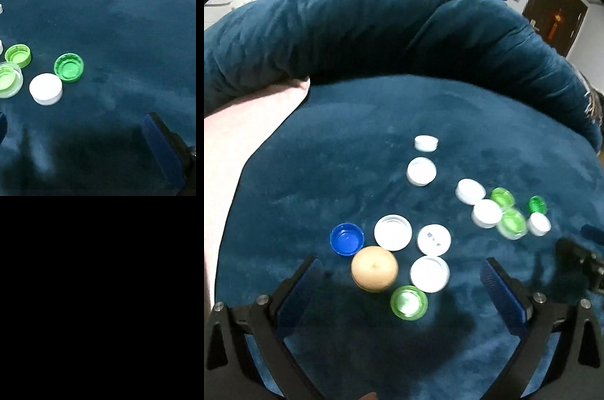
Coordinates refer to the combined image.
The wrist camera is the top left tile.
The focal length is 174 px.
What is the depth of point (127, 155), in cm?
13.2
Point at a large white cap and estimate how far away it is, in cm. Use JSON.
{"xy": [46, 89], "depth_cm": 15.7}
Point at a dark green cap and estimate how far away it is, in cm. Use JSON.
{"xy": [69, 67], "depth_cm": 17.5}
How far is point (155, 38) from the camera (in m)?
0.187
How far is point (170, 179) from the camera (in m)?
0.066
